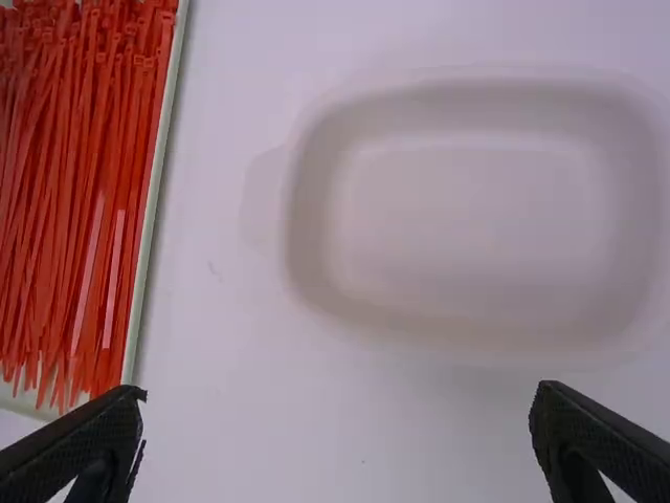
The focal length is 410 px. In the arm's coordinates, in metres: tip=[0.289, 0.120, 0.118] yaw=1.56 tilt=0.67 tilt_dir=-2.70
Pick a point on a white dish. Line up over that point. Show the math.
White dish: pixel (471, 210)
Going straight down, the gripper lands at: (426, 352)
Error right in the picture ≈ 0.028 m
Error up in the picture ≈ 0.079 m
Picture right, in the arm's axes = (cos(yaw), sin(yaw)) = (cos(1.56), sin(1.56)) = (0.011, 1.000)
Picture up, in the arm's axes = (-sin(yaw), cos(yaw)) = (-1.000, 0.011)
Move = error right · picture right + error up · picture up = 0.028 · (0.011, 1.000) + 0.079 · (-1.000, 0.011) = (-0.079, 0.029) m
Goal = tip + move = (0.289, 0.120) + (-0.079, 0.029) = (0.210, 0.149) m
Distance to move = √((-0.079)² + 0.029²) = 0.084 m
Lined up before the move (within 0.02 m)? 0.084 ≥ 0.02, so no
